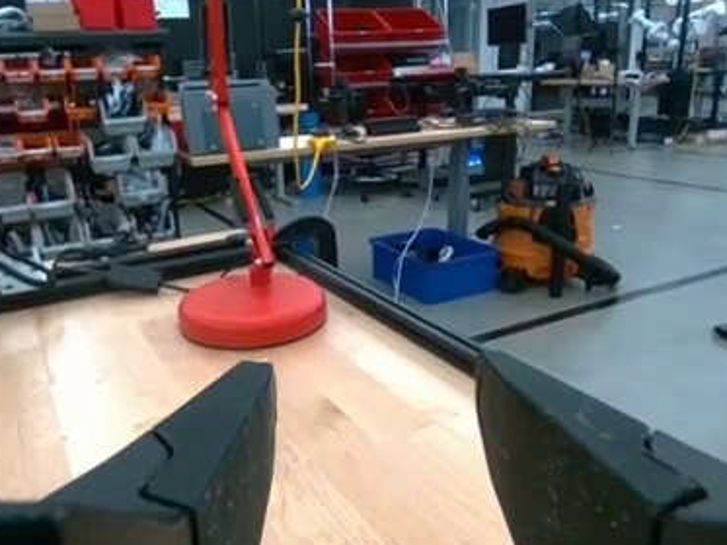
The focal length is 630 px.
Please tell me whether the spot at (154, 164) or the spot at (665, 544) is farther from the camera. Answer: The spot at (154, 164).
Which lies at a shorter distance from the camera: the spot at (628, 119) or the spot at (517, 458)? Answer: The spot at (517, 458).
I want to know how far the spot at (131, 176) is from the camera. In metres, please. Answer: About 2.11 meters.
How far is the spot at (628, 119) from the spot at (131, 176)? In metres, please. Answer: About 4.63 meters.
Need the farther of the spot at (18, 135) and the spot at (363, 479) from the camera. Answer: The spot at (18, 135).
So how far is the spot at (665, 544) from the spot at (363, 479)? In metres, please. Answer: About 0.33 meters.
Between the spot at (154, 164) and the spot at (18, 135), what's the distance? In metres, please. Answer: About 0.45 meters.
